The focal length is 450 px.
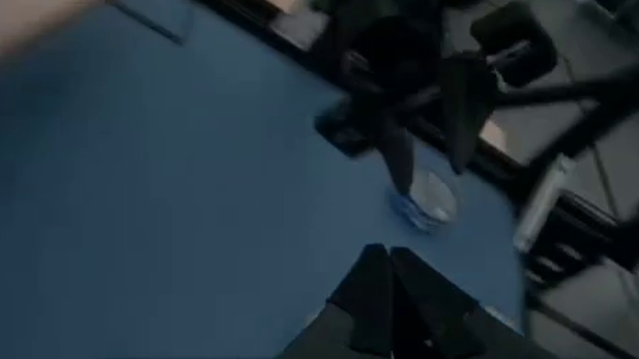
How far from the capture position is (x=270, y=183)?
19.23 inches

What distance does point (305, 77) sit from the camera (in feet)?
2.095

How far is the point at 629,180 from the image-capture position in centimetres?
323.4

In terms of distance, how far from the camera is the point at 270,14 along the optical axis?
0.665 meters

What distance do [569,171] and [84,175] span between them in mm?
612

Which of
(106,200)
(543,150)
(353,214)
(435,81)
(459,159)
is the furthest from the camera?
(543,150)

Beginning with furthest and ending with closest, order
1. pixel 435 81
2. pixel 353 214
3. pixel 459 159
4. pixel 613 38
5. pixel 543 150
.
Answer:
pixel 613 38 > pixel 543 150 > pixel 353 214 > pixel 435 81 > pixel 459 159

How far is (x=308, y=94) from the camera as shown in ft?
2.018

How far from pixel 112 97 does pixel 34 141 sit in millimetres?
90

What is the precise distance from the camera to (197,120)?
497 millimetres

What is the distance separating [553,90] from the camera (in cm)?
58.7

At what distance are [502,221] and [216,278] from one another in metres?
0.441

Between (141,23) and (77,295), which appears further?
(141,23)

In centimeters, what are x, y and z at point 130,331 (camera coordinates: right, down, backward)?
(-13.8, 11.2, -33.9)

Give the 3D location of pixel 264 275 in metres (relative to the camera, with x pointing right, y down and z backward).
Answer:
(-0.049, 0.089, -0.417)

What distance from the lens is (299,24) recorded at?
67.6cm

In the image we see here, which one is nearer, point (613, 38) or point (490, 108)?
point (490, 108)

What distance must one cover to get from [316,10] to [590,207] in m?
0.580

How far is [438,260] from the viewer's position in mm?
534

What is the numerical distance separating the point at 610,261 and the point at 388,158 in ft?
2.109

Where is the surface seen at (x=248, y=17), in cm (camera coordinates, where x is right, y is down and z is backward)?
(-9.7, -22.2, -63.6)

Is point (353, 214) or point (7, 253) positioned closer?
point (7, 253)

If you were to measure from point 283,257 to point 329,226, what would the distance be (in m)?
0.071
